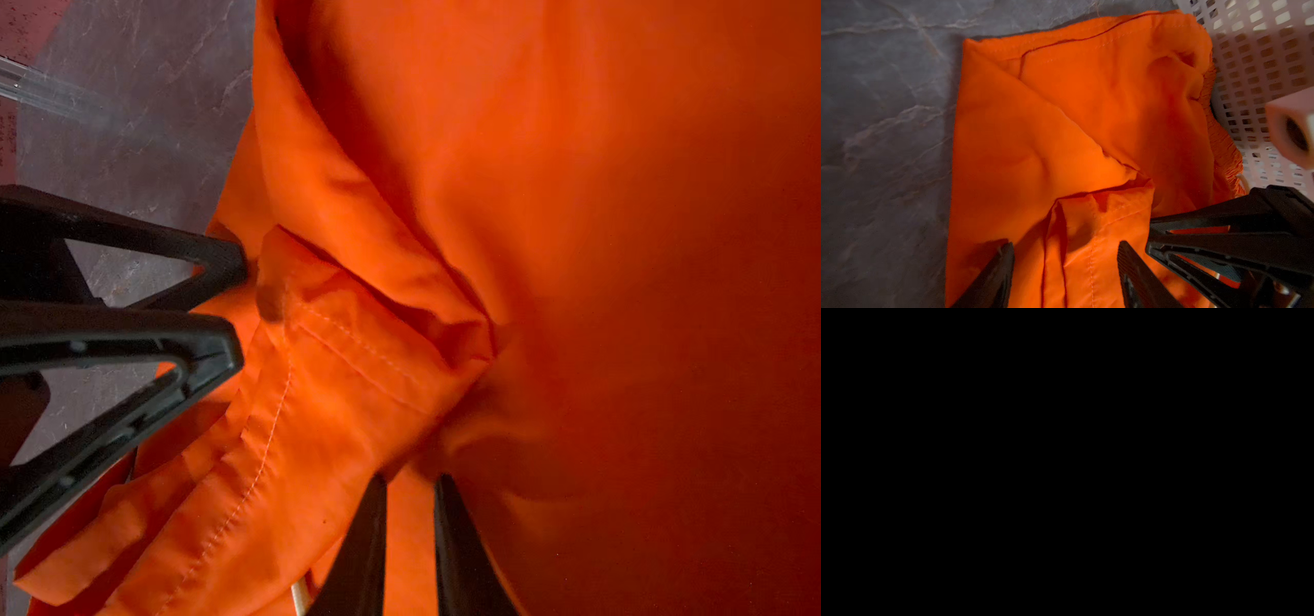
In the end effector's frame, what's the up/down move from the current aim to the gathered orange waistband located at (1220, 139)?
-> Up by 0.5 inches
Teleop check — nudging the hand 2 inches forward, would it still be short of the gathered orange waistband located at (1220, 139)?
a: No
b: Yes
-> b
